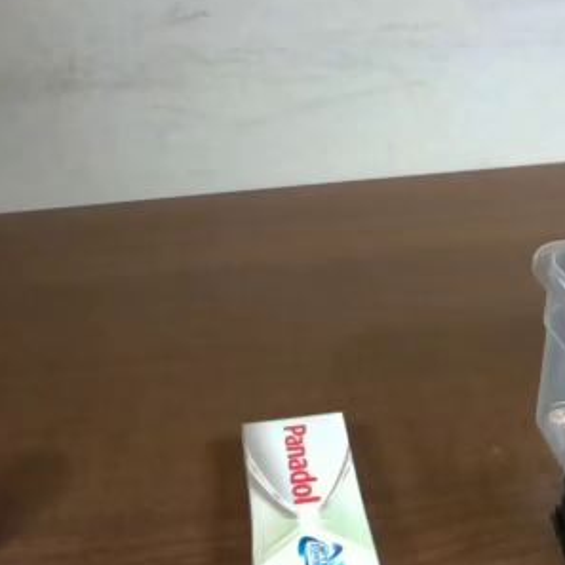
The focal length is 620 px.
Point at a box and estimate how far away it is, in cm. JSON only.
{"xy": [314, 550], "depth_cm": 23.9}
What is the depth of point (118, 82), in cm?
55.9
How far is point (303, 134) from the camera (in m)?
0.59
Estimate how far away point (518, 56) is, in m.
0.57
